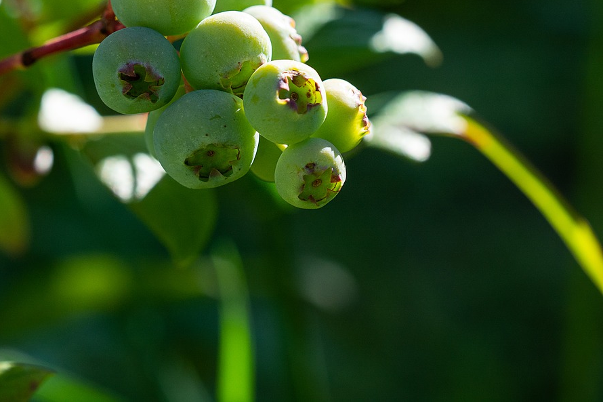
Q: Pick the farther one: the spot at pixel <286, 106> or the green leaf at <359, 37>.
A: the green leaf at <359, 37>
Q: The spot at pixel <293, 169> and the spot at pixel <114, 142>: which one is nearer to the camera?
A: the spot at pixel <293, 169>
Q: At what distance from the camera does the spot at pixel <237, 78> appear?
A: 0.106m
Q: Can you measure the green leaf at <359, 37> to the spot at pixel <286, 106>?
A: 0.042m
